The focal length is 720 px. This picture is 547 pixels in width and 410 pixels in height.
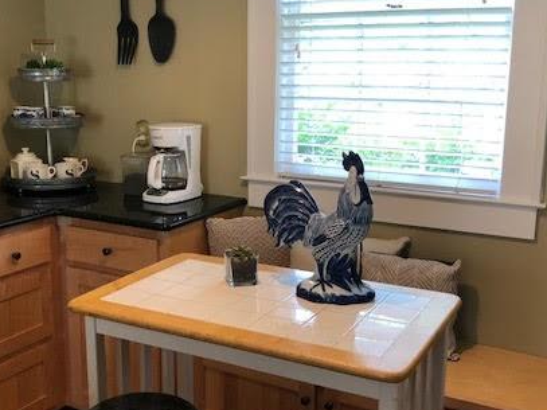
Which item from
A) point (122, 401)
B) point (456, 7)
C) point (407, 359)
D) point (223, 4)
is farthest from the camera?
point (223, 4)

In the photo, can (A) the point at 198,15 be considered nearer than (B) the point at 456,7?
No

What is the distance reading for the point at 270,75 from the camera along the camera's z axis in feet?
9.04

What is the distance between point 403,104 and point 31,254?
1426 mm

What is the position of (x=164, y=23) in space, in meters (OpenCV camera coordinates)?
(-0.45, -0.74, 2.95)

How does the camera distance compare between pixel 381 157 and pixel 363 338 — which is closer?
pixel 363 338

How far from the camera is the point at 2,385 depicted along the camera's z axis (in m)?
2.52

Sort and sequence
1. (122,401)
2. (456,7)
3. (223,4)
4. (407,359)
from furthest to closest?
(223,4) → (456,7) → (122,401) → (407,359)

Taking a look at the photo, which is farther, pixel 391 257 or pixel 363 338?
pixel 391 257

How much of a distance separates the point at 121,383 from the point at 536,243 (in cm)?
140

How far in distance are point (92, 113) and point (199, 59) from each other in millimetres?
628

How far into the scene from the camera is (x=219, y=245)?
104 inches

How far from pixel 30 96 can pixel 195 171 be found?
914 millimetres

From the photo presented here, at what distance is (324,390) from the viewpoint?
2338 millimetres

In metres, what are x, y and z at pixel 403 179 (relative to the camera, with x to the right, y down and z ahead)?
(0.46, -0.09, 2.58)

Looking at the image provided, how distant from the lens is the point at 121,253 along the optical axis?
255 centimetres

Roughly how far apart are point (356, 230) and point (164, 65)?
1.58 metres

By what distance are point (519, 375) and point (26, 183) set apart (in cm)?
195

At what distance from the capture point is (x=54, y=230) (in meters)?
2.66

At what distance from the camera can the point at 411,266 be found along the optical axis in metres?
2.38

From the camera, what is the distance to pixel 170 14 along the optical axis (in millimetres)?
2951

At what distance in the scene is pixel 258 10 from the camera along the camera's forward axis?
107 inches

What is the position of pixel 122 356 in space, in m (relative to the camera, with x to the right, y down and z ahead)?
(-0.42, 0.42, 1.97)
